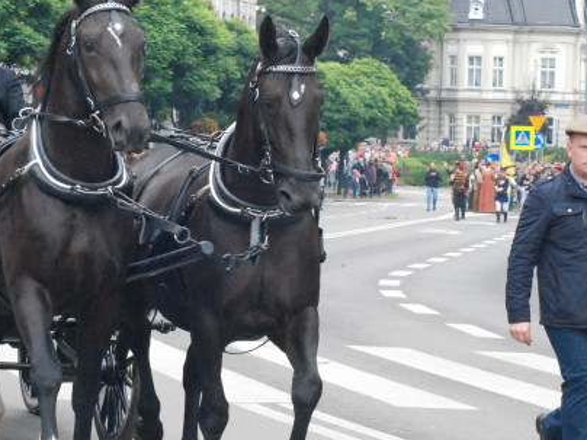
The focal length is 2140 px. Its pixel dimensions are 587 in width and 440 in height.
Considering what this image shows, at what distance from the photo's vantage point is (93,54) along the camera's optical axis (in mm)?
8817

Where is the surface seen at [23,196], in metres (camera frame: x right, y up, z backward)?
(-1.15, 0.10, -9.10)

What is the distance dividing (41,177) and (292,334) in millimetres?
1259

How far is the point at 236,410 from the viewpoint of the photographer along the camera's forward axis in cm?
1379

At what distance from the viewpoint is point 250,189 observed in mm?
9156

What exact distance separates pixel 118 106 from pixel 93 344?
113cm

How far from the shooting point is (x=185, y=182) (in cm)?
972

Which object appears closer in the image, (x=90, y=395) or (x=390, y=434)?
(x=90, y=395)

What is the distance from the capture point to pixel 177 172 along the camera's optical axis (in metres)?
10.0

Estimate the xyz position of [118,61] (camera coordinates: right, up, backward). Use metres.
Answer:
(-0.72, 0.65, -8.76)

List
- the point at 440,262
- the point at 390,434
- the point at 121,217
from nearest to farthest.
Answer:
the point at 121,217
the point at 390,434
the point at 440,262

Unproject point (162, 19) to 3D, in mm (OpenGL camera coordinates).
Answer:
(-4234, 6455, -68864)

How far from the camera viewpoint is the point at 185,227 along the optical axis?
9232 mm

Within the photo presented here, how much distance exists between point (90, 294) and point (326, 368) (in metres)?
8.25

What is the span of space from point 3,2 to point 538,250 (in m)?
41.1

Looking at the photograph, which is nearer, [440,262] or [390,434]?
[390,434]

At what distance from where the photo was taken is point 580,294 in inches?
406

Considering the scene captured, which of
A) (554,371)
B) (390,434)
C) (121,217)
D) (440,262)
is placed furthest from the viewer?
(440,262)

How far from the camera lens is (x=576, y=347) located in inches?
409

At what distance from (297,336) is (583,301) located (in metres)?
1.82

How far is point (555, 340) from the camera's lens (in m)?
10.5

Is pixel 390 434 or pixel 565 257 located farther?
pixel 390 434

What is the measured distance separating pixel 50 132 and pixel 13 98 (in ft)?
7.93
